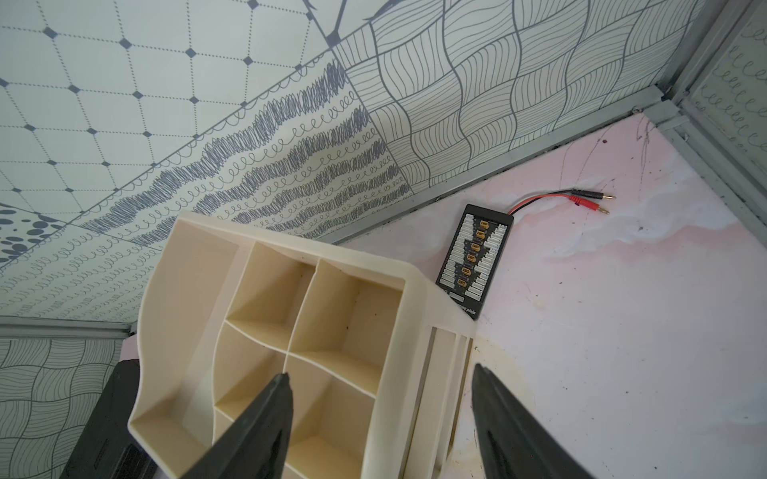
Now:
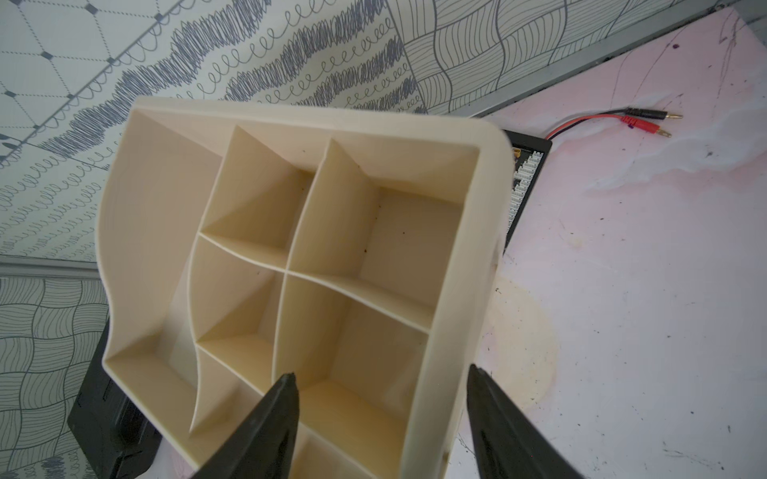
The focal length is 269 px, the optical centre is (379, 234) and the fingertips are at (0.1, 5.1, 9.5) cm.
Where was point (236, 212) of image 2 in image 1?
[252, 301]
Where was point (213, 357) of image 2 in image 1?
[227, 417]
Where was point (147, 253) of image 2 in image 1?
[175, 327]
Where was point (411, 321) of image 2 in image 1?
[366, 390]
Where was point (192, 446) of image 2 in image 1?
out of view
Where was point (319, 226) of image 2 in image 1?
[315, 316]
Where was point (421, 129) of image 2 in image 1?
[373, 264]
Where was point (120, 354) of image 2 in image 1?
[144, 416]
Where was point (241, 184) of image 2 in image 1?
[258, 279]
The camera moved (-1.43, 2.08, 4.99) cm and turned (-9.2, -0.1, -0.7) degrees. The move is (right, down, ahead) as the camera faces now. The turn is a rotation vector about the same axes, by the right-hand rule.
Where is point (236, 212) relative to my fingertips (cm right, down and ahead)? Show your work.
Match in image 1: (252, 301)
Lens distortion: small, but non-square pixels can throw off triangulation
Depth by eye ≈ 13.0 cm
Right of the camera = (x - centre x) * depth / focal length = (236 - 379) * 13.0 / 269 = -6.9 cm
Down from the camera = (y - centre y) * depth / focal length = (212 - 234) * 13.0 / 269 = -1.1 cm
Offset = (right, down, depth) - fingertips = (-6.9, -1.1, 13.0) - (0.1, 5.1, 9.5) = (-7.0, -6.2, 3.5) cm
Would the fingertips close on that exact spot? no
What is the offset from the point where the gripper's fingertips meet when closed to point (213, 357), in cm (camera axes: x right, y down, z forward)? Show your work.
Match in image 1: (227, 417)
Lens distortion: small
Without the rotation = (227, 417) rotated by (9.2, 0.1, 0.7) degrees = (239, 358)
Parallax in x = 239 - 213 = 26 px
Pixels from centre = 239 - 379 = -140 px
Depth = (focal length * move right - pixels from centre * move ahead) / parallax = (269 * (-1.43) - (-140) * 4.99) / 26 = (-384.67 - (-698.6)) / 26 = 313.93 / 26 = 12.1 cm
Right of the camera ≈ -7.5 cm
Down from the camera ≈ 5.2 cm
Offset = (right, down, depth) - fingertips = (-7.5, 5.2, 12.1) - (0.1, 5.1, 9.5) = (-7.6, 0.1, 2.6) cm
Would the fingertips close on that exact spot? no
